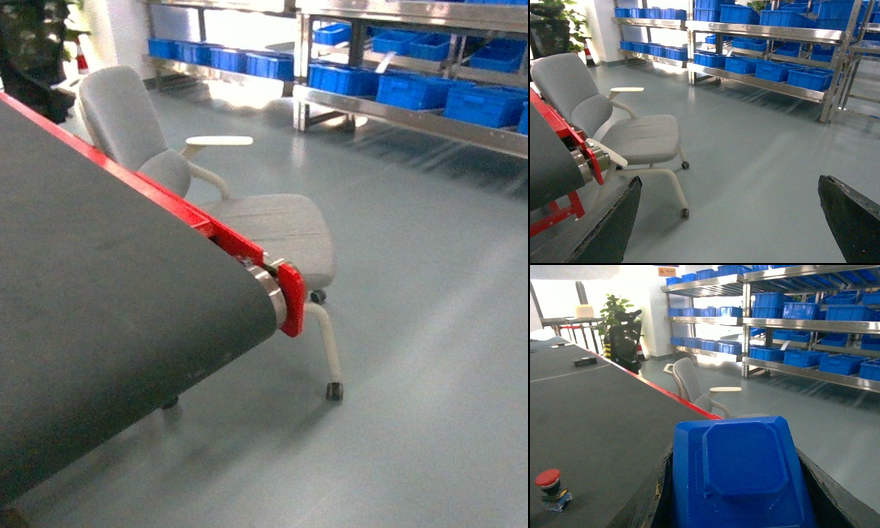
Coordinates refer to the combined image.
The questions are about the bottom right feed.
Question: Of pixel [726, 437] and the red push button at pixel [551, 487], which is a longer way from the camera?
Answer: The red push button at pixel [551, 487].

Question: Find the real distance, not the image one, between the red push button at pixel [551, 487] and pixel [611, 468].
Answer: 14.1 centimeters.

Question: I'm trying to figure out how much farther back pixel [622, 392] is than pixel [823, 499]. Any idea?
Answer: 91.5 centimeters.

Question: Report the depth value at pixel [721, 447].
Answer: 7.2 centimeters.

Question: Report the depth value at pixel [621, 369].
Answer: 131.2 centimeters.

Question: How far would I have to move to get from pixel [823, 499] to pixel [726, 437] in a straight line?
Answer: 3.4 centimeters.

